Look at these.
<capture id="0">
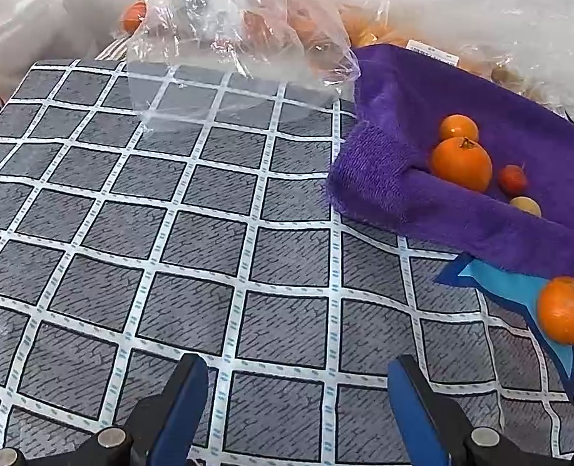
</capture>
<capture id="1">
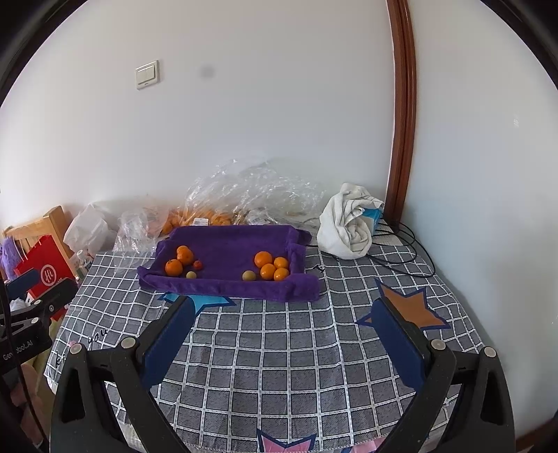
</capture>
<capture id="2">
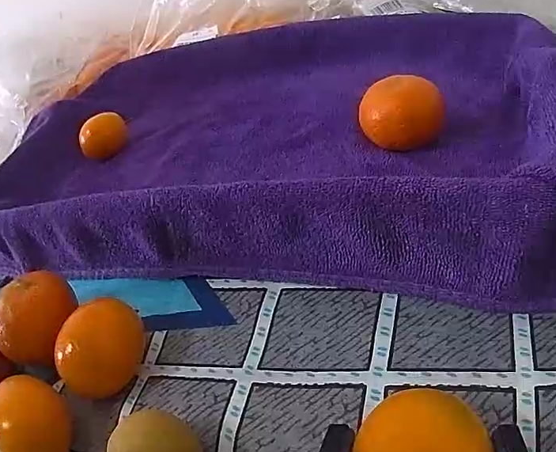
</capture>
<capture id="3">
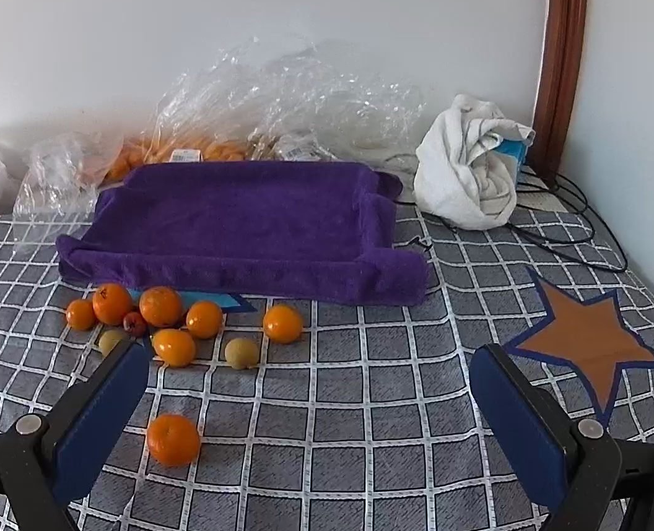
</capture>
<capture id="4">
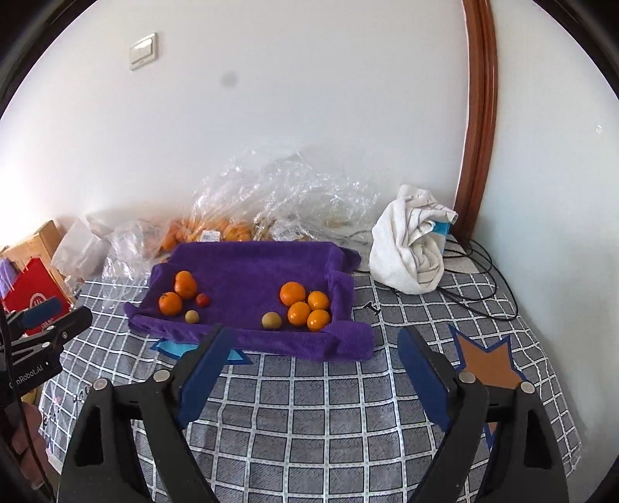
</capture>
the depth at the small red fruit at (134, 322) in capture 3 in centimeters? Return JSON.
{"answer_cm": 31.7}
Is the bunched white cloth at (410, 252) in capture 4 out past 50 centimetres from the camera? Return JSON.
{"answer": false}
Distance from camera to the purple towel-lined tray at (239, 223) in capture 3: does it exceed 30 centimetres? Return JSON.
{"answer": true}
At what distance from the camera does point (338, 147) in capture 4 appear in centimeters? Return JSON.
{"answer_cm": 48.9}
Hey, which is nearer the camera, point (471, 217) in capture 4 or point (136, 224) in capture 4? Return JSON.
{"answer": "point (136, 224) in capture 4"}
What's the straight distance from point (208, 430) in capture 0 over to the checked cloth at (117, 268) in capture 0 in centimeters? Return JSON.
{"answer_cm": 8.4}
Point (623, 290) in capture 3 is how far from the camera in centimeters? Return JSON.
{"answer_cm": 36.3}
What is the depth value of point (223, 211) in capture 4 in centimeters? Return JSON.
{"answer_cm": 51.3}
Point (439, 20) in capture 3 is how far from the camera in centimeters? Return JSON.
{"answer_cm": 51.2}
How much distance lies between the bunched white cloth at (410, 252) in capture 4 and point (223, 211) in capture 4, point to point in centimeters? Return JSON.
{"answer_cm": 40.8}
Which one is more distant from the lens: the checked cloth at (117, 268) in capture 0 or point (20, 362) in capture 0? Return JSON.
{"answer": "checked cloth at (117, 268) in capture 0"}
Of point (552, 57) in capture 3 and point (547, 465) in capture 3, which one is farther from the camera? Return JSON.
{"answer": "point (552, 57) in capture 3"}
